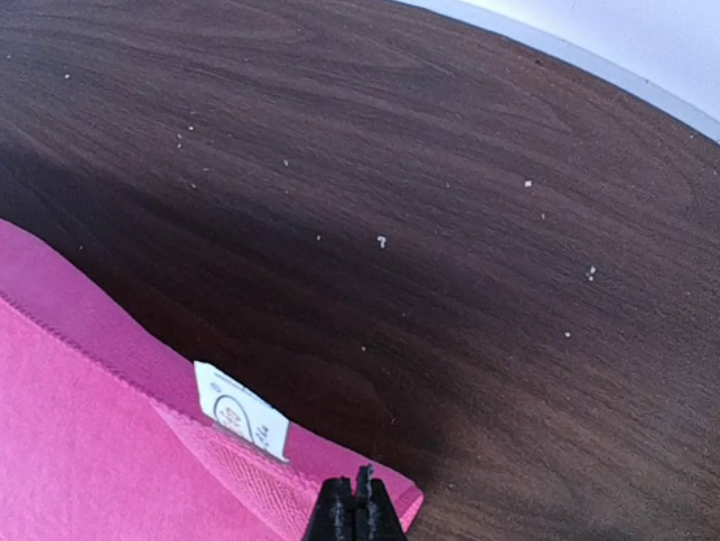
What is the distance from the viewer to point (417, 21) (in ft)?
0.839

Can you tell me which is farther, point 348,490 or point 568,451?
point 568,451

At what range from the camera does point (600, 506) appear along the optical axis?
183mm

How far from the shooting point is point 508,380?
0.667ft

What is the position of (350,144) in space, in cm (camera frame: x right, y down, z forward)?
(-0.5, -7.0, 23.7)

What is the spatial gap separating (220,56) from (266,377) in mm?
205

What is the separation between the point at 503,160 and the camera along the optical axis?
0.229m

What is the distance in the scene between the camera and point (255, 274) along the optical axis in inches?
8.77

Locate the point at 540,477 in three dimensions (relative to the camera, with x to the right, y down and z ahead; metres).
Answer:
(0.090, 0.103, 0.190)

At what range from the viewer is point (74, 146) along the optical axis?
25.2cm

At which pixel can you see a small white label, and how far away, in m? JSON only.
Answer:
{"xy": [240, 409], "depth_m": 0.100}

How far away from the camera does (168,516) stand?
189mm

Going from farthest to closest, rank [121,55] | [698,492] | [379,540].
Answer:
[121,55], [698,492], [379,540]

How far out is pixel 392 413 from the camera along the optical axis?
20.3 cm

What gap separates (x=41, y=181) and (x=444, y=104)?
0.898 feet

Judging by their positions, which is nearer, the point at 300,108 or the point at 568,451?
the point at 568,451

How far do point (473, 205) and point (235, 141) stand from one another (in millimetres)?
139

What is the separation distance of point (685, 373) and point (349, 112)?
0.243 metres
